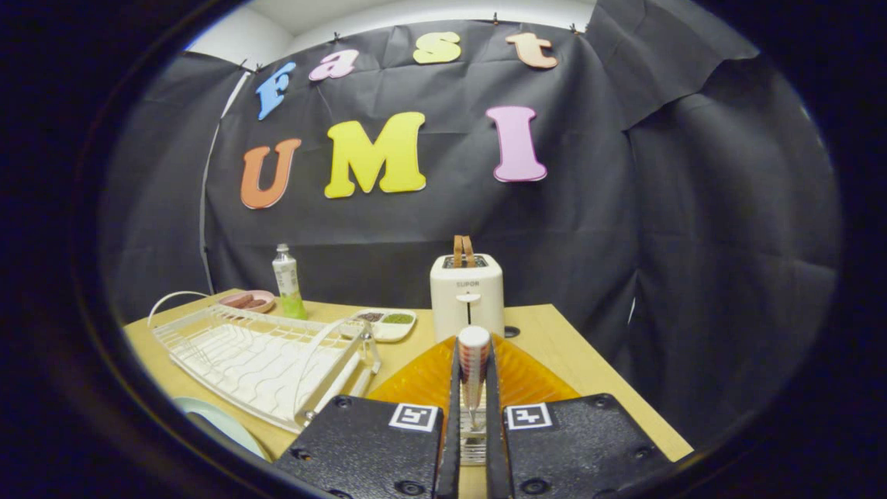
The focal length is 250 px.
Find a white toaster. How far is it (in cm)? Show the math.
Pixel: (466, 287)
Edge pixels: (431, 299), (502, 293)
Apparent span = sqrt((502 - 431)^2 + (299 - 293)^2) = 71 px
Actual span: about 11.6 cm
Distance from the camera = focal length * actual span / apparent span = 250 * 11.6 / 71 = 40.8 cm
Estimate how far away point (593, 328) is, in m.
0.752
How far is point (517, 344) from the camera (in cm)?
41.2
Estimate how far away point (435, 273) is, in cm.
40.0
